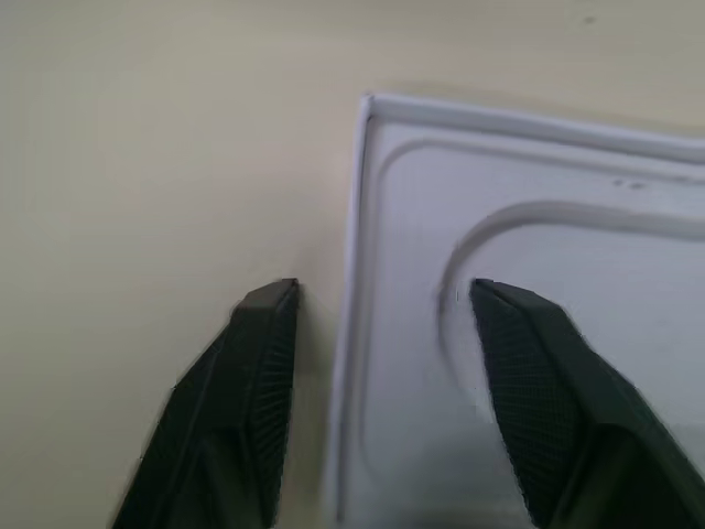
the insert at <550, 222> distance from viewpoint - 11.1cm.
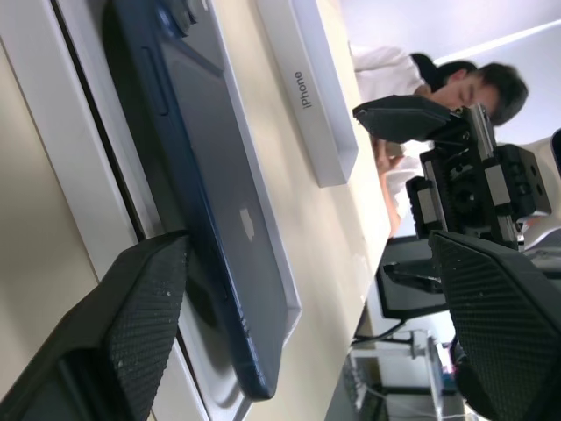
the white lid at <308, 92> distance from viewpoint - 29.3cm.
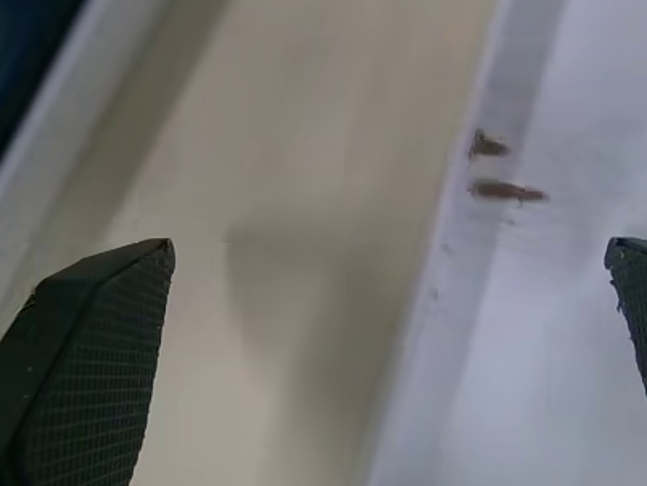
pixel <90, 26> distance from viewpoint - 10.4cm.
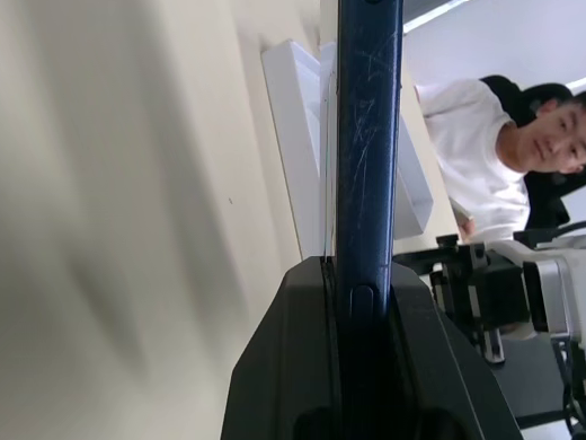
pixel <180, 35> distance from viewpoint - 19.9cm.
